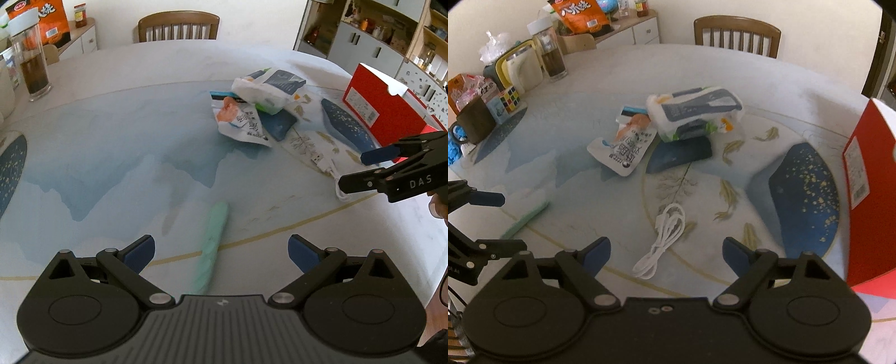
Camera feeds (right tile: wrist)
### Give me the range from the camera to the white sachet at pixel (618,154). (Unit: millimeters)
Somewhere near 244 millimeters.

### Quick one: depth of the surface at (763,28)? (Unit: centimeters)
Around 72.3 centimeters.

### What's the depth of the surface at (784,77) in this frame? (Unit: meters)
0.367 meters or so.

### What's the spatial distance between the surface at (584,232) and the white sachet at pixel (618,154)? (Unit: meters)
I get 0.100 meters.

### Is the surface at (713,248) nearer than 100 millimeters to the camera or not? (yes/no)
No

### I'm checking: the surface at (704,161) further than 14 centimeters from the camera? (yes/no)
Yes

